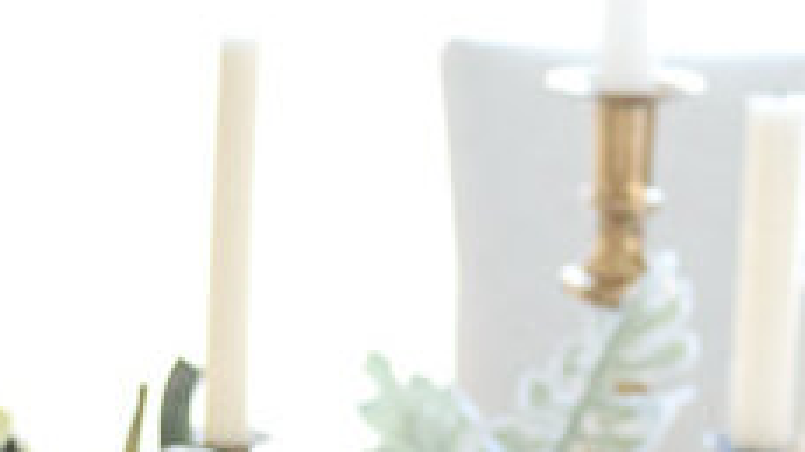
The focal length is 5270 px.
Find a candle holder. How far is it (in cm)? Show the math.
Location: (617, 173)
Edges: (607, 303), (624, 85)
Span in the image = √((624 − 607)² + (303 − 85)²) = 219 px
Actual span ≈ 8.6 cm
Distance = focal length × actual span / span in the image = 5270 × 8.6 / 219 = 206.9 cm
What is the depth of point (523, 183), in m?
2.746
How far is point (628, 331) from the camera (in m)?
2.039
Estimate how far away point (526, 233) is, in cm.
275.1
